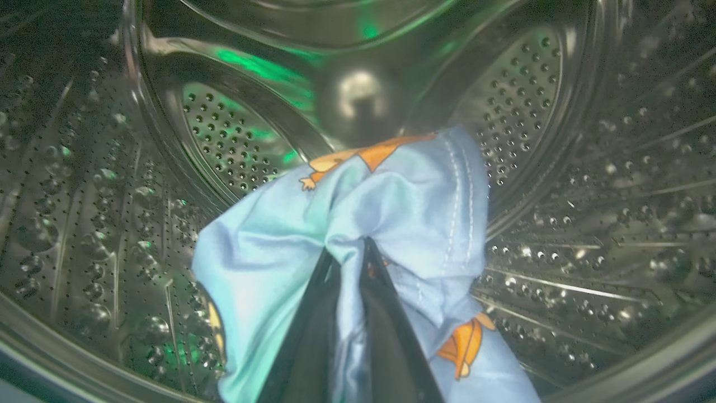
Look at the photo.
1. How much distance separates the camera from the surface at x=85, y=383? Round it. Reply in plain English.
The surface at x=85, y=383 lies at roughly 13 centimeters from the camera.
